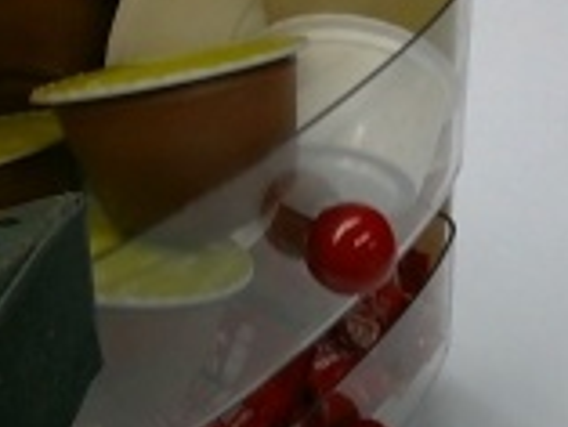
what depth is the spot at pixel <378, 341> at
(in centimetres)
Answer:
19.6 cm.
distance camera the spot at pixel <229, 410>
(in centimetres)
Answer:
16.4 cm.
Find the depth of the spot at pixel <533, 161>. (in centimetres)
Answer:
35.0 cm.
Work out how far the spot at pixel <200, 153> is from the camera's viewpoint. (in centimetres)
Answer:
14.0 cm.
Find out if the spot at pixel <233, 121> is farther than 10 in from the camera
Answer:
No.
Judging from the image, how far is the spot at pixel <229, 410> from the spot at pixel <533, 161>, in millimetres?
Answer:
233 mm.
